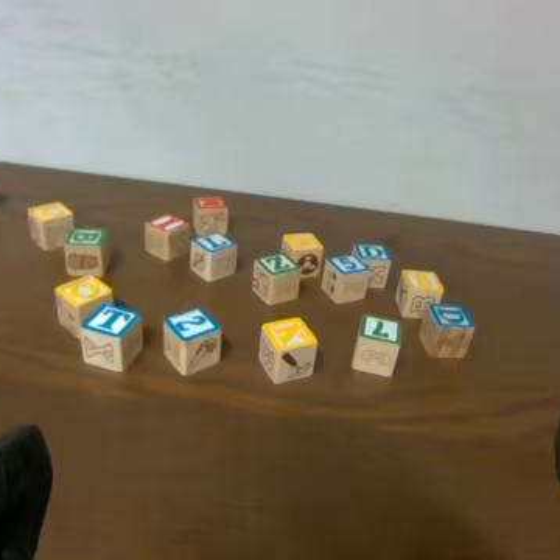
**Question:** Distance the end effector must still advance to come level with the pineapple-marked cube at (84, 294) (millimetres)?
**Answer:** 242 millimetres

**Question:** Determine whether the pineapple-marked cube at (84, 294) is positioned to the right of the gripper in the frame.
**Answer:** No

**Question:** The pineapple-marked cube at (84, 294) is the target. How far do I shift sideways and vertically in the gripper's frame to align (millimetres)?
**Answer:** 149 millimetres to the left, 86 millimetres down

